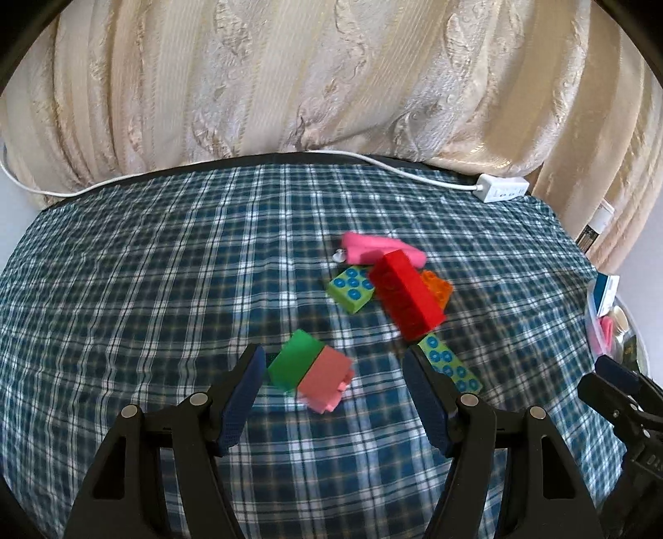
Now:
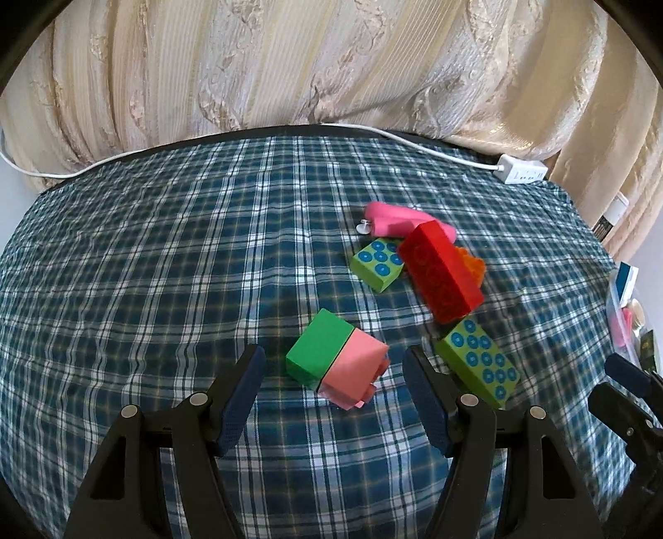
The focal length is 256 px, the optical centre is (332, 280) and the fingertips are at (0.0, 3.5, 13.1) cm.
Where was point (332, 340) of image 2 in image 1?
[306, 355]
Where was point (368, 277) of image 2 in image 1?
[342, 300]
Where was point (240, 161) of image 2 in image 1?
[232, 190]
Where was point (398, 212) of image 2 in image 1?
[371, 240]
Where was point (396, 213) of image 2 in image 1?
[369, 242]
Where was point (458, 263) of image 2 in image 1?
[421, 288]
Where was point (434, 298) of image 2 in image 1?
[400, 318]
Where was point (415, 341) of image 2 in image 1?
[383, 355]
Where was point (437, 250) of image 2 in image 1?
[401, 277]
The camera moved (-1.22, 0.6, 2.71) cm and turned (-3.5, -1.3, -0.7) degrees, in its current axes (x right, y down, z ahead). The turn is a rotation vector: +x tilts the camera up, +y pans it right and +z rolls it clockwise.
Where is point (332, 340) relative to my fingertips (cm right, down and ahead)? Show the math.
Same point in image 1: (306, 355)
Lens distortion: small
With the camera's turn undone = (306, 355) rotated by (3.5, 1.3, 0.7) degrees = (311, 338)
Disparity in x = 311 − 332 = -21 px
Pixels from centre = 311 − 332 = -21 px
Depth = (focal length × move right − pixels from centre × move ahead) ÷ disparity = (256 × (-1.22) − (-21) × 2.71) ÷ (-21) = (-312.32 − (-56.91)) ÷ (-21) = -255.41 ÷ (-21) = 12.2 cm
Right of the camera = (x − centre x) × depth ÷ focal length = (332 − 332) × 12.2 ÷ 256 = 0.0 cm
Down from the camera = (y − centre y) × depth ÷ focal length = (340 − 280) × 12.2 ÷ 256 = 2.9 cm
Offset = (right, down, depth) − fingertips = (0.0, 2.9, 12.2) − (0.0, 3.5, 13.1) = (0.0, -0.6, -0.9) cm
Between the fingers? yes
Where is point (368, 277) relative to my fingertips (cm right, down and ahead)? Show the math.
Same point in image 1: (342, 300)
Lens distortion: small
With the camera's turn undone = (342, 300) rotated by (3.5, 1.3, 0.7) degrees = (348, 284)
Disparity in x = 348 − 368 = -20 px
Pixels from centre = 348 − 332 = 16 px
Depth = (focal length × move right − pixels from centre × move ahead) ÷ disparity = (256 × (-1.22) − 16 × 2.71) ÷ (-20) = (-312.32 − 43.36) ÷ (-20) = -355.68 ÷ (-20) = 17.8 cm
Right of the camera = (x − centre x) × depth ÷ focal length = (368 − 332) × 17.8 ÷ 256 = 2.5 cm
Down from the camera = (y − centre y) × depth ÷ focal length = (277 − 280) × 17.8 ÷ 256 = -0.2 cm
Offset = (right, down, depth) − fingertips = (2.5, -0.2, 17.8) − (0.0, 3.5, 13.1) = (2.5, -3.7, 4.7) cm
Between the fingers? no
